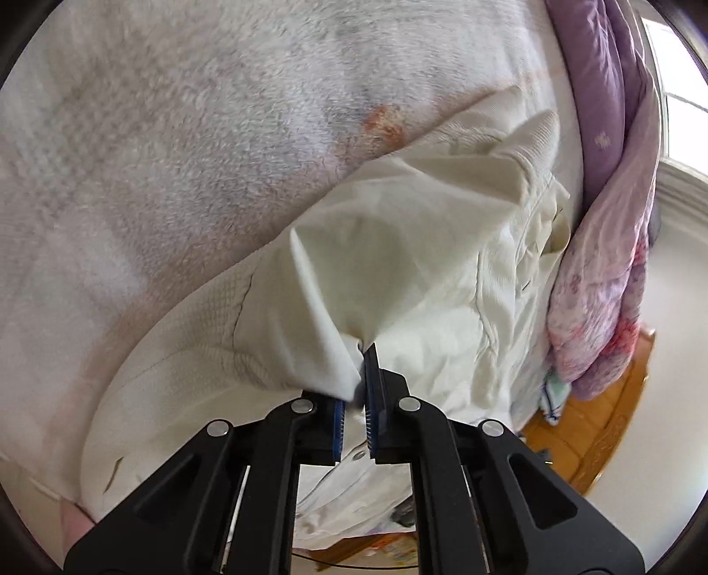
<question>At which pixel can you see the orange blotch, and how far away, in cm?</question>
<answer>387,131, 15.6 cm</answer>
<question>Has the large jacket at 434,264 got more than 20 cm of space between it and the camera? Reply YES or NO.</question>
<answer>NO</answer>
